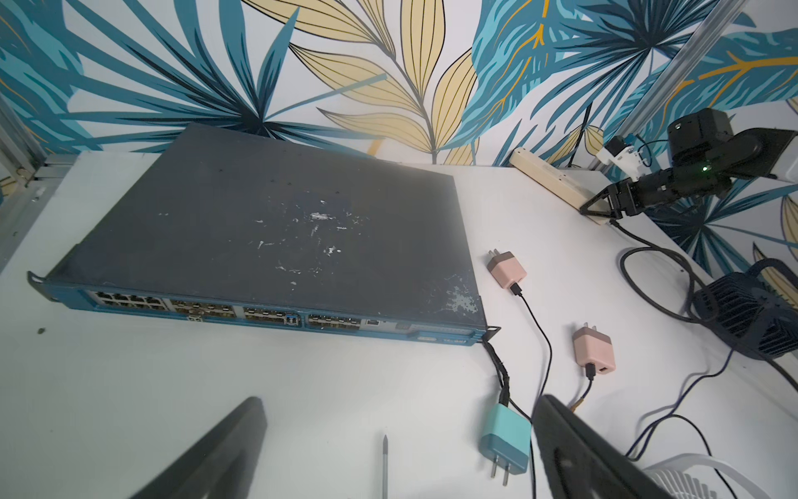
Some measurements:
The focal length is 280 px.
To center the plug at x=508, y=428 on the gripper's axis, what sideways and vertical motion is required, in centimeters? Format: JSON Use signs: + is left and down.
=> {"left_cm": -11.2, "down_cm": 19.3}
What advance is still needed to bring the fingertips level with the plug at x=508, y=428, in centimeters? Format: JSON
=> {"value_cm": 11.3}
